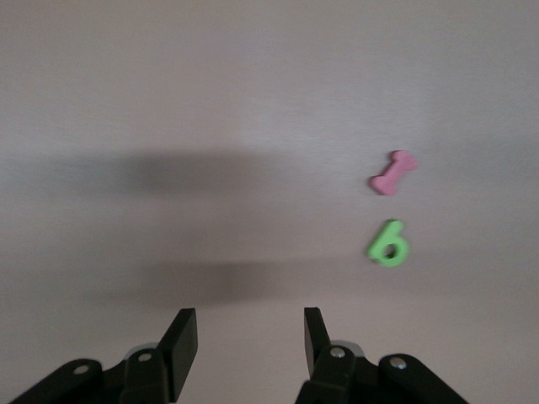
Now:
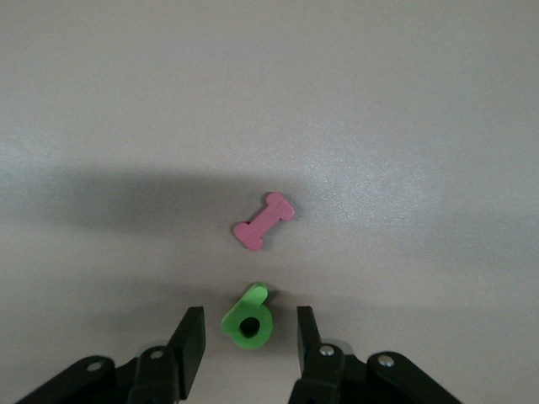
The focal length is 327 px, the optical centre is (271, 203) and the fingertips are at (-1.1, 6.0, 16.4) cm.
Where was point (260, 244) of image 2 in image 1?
[393, 190]
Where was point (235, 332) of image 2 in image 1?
[378, 255]
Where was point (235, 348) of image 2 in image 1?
[378, 268]
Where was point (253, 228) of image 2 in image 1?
[386, 179]
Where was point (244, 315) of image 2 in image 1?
[384, 243]
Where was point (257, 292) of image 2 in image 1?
[394, 225]
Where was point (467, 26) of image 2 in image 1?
out of view
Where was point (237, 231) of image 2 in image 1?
[372, 183]
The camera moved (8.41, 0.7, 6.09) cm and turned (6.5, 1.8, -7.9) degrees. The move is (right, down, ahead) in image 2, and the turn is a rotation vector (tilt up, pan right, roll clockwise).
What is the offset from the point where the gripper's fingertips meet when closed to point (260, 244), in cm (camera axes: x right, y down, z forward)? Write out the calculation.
In image 1: (393, 190)
Lens distortion: small
Without the rotation = (393, 190) rotated by (-6.5, -1.8, 7.9) degrees = (380, 243)
Parallax in x = 380 - 260 = 120 px
Pixels from centre = 380 - 271 = 109 px
Depth = (focal length × move right - pixels from centre × move ahead) / parallax = (327 × 8.41 - 109 × 6.09) / 120 = (2750.07 - 663.81) / 120 = 2086.26 / 120 = 17.4 cm
Right of the camera = (x - centre x) × depth / focal length = (260 - 271) × 17.4 / 327 = -0.6 cm
Down from the camera = (y - centre y) × depth / focal length = (244 - 203) × 17.4 / 327 = 2.2 cm
From the fingertips = (right, down, depth) - fingertips = (-0.6, 2.2, 17.4) - (-1.1, 6.0, 16.4) = (0.5, -3.8, 1.0) cm
Between the fingers? no
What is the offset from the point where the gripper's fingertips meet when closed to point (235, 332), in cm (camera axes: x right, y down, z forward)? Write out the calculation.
In image 1: (378, 255)
Lens distortion: small
Without the rotation = (378, 255) rotated by (-6.5, -1.8, 7.9) degrees = (359, 307)
Parallax in x = 359 - 235 = 124 px
Pixels from centre = 359 - 271 = 88 px
Depth = (focal length × move right - pixels from centre × move ahead) / parallax = (327 × 8.41 - 88 × 6.09) / 124 = (2750.07 - 535.92) / 124 = 2214.15 / 124 = 17.9 cm
Right of the camera = (x - centre x) × depth / focal length = (235 - 271) × 17.9 / 327 = -2.0 cm
Down from the camera = (y - centre y) × depth / focal length = (332 - 203) × 17.9 / 327 = 7.1 cm
From the fingertips = (right, down, depth) - fingertips = (-2.0, 7.1, 17.9) - (-1.1, 6.0, 16.4) = (-0.9, 1.1, 1.5) cm
Between the fingers? maybe
